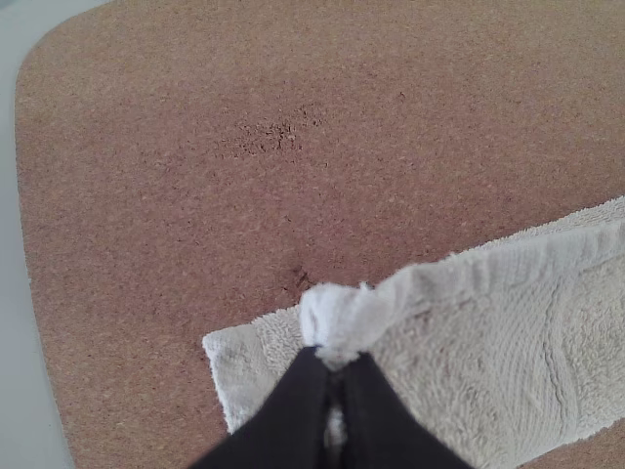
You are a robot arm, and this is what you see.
How far off is the spot at pixel (286,99) from whoever took this picture in cm?

24.0 cm.

Which has the larger distance to the camera, the spot at pixel (307,117) or the spot at pixel (38,343)?

The spot at pixel (307,117).

What depth would a depth sensor at the camera report for the spot at pixel (195,271) in cm?

21.4 cm.

Tell me how far into the scene the spot at pixel (264,104) sits, measured from the camera. Use cm.

23.8 cm.

distance camera the spot at pixel (16,249)
Use cm.

21.0 cm.

Can you tell how far the spot at pixel (34,132) is from the camera in cm?

22.5 cm.

